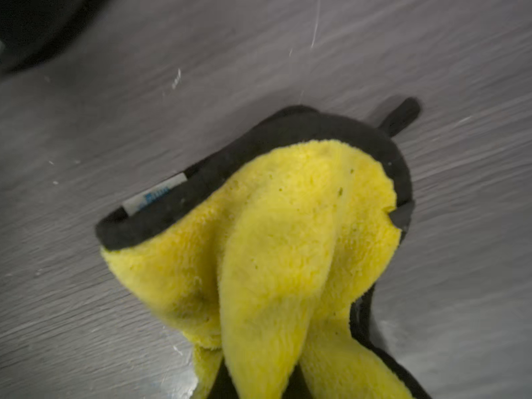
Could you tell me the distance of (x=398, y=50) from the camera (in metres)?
0.121

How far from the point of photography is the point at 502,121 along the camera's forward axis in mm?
111

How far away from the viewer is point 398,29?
0.398ft

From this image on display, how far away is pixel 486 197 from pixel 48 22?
0.269 metres

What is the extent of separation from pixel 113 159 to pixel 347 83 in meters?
0.151

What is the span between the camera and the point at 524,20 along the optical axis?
4.39 inches

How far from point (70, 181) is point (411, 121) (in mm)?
213

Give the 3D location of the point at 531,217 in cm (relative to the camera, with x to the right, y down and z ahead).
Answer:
(12.8, 0.8, 10.7)

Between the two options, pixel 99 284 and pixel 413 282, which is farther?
pixel 99 284

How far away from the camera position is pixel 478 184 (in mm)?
111

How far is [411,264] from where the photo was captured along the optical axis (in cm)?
11.5

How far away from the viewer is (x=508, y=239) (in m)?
0.108

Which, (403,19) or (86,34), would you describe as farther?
(86,34)

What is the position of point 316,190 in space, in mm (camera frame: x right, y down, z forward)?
(16, -3, 70)

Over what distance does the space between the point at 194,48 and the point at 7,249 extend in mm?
186

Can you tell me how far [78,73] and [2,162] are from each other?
3.27 inches

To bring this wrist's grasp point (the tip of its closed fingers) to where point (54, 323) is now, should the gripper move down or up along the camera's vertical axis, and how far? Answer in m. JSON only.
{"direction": "down", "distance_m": 0.026}

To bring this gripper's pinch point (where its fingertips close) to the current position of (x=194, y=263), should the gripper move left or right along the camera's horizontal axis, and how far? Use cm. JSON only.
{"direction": "left", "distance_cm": 2.9}

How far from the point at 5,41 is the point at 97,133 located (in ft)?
0.241

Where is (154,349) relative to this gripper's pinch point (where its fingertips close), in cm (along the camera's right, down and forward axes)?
(-7.4, 3.4, 4.3)

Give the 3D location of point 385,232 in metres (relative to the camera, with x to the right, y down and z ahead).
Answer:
(0.044, 0.012, 0.082)

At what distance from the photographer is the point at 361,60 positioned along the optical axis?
0.124 m

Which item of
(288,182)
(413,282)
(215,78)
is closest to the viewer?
(288,182)

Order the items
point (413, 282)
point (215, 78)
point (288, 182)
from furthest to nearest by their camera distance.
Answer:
point (215, 78)
point (413, 282)
point (288, 182)

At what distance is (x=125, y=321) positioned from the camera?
0.461ft

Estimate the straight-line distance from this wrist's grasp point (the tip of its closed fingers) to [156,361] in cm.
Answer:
9.3

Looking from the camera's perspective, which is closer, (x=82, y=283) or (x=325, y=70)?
(x=325, y=70)
